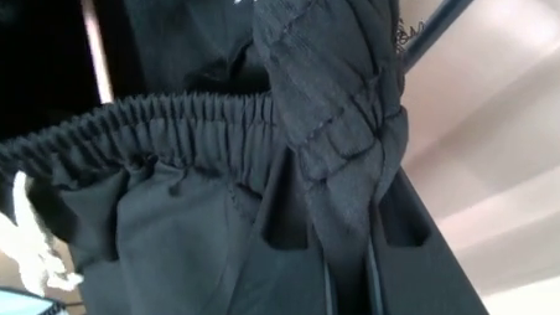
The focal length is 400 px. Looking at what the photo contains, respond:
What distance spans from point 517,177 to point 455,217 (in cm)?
16.0

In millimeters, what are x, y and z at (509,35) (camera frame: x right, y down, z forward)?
(298, -158, 492)

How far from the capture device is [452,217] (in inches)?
27.71

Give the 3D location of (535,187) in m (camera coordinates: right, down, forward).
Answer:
(0.360, 0.043, 0.543)

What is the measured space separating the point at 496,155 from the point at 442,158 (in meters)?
0.102

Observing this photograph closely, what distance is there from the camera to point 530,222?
0.568 metres

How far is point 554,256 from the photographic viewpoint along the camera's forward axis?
1.815 feet

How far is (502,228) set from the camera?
61.8 centimetres

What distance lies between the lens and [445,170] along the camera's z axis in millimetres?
678

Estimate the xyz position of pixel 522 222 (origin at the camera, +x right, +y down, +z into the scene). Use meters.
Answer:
(0.363, 0.098, 0.581)

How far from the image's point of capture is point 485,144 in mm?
590

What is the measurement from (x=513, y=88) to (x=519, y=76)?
0.020 m

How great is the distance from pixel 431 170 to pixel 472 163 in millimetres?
91

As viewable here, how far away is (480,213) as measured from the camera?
64.6 centimetres

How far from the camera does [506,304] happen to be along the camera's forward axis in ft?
2.187

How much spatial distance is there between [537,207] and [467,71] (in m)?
0.219

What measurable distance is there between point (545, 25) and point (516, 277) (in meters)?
0.396

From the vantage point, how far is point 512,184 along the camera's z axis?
57.4cm
